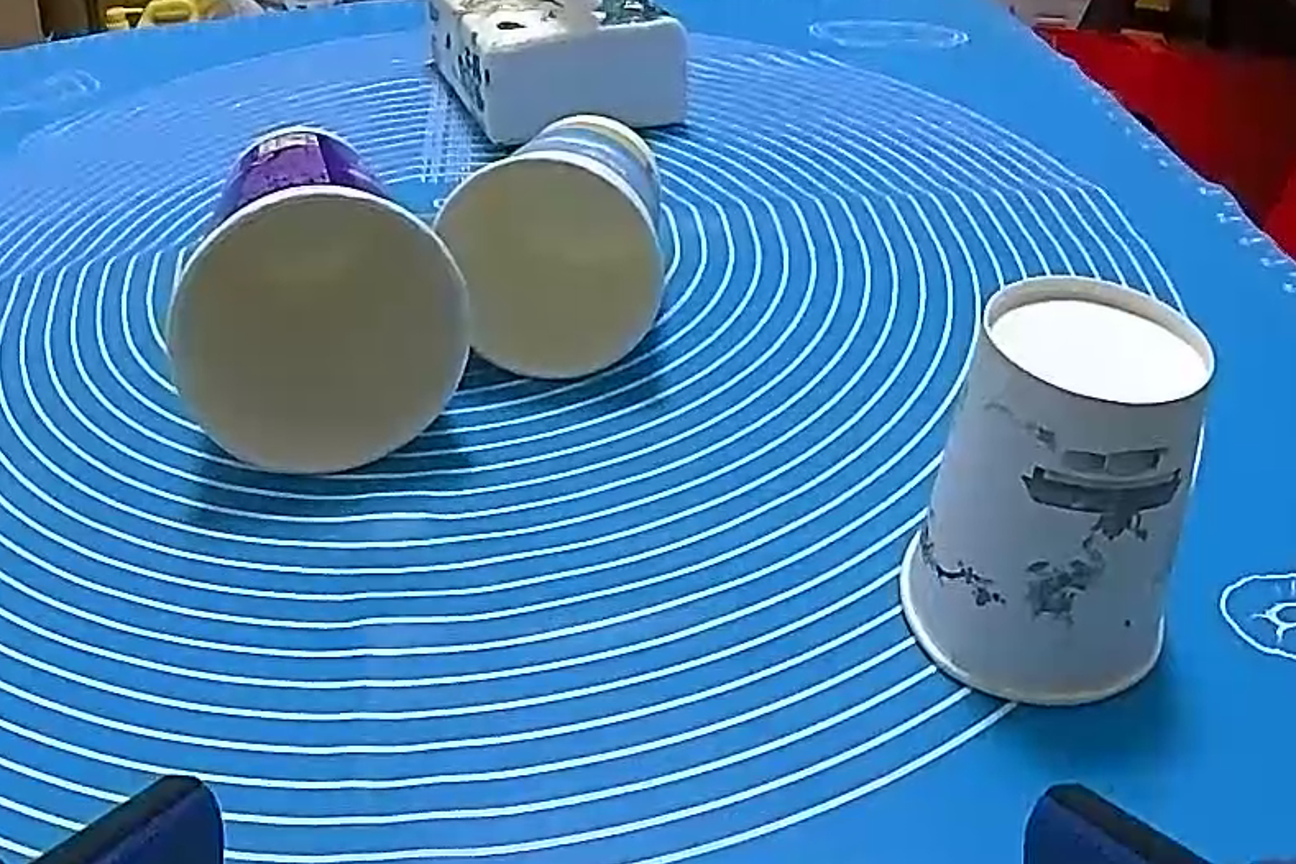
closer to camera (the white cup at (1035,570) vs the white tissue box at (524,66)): The white cup
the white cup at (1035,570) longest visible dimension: 9 centimetres
